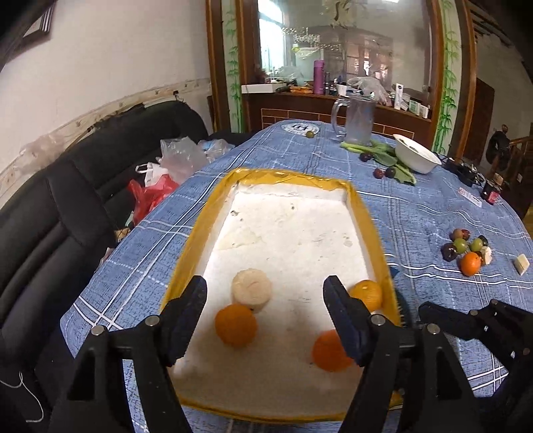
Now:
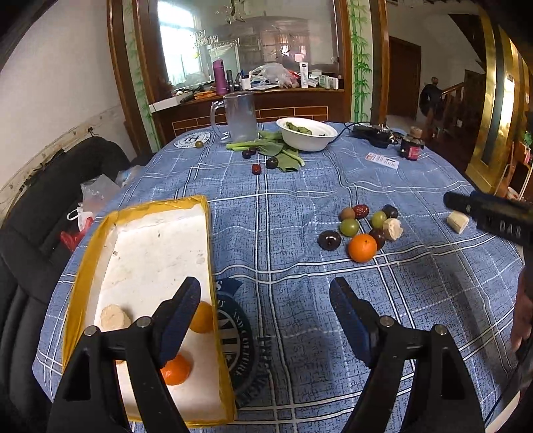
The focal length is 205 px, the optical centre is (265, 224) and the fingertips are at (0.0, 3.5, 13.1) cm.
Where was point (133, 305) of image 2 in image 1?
[269, 274]
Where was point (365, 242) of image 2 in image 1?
[475, 259]
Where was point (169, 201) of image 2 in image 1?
[311, 177]
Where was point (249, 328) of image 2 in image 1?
[407, 312]
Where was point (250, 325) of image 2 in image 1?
[407, 310]
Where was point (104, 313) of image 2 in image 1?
[240, 278]
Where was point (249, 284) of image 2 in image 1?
[403, 274]
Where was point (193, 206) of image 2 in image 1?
[333, 189]
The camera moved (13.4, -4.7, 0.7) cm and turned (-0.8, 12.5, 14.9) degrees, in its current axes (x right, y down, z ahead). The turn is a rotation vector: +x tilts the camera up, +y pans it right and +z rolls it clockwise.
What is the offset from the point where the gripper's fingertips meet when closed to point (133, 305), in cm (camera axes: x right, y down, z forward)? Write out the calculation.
Match in image 1: (269, 274)
Lens distortion: too large to triangulate
Estimated depth ≈ 20.0 cm
Right of the camera ≈ -16.4 cm
Down from the camera ≈ 10.1 cm
From the fingertips = (right, down, depth) - fingertips = (-16.4, 10.1, 20.0) - (0.0, 3.5, 13.1) = (-16.4, 6.6, 6.9) cm
Between the fingers? no
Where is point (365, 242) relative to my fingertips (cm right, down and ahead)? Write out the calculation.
Match in image 1: (475, 259)
Lens distortion: too large to triangulate
Estimated depth ≈ 21.3 cm
Right of the camera ≈ 11.4 cm
Down from the camera ≈ 2.0 cm
From the fingertips = (right, down, depth) - fingertips = (11.4, 2.0, 21.3) - (0.0, 3.5, 13.1) = (11.4, -1.5, 8.2) cm
Between the fingers? no
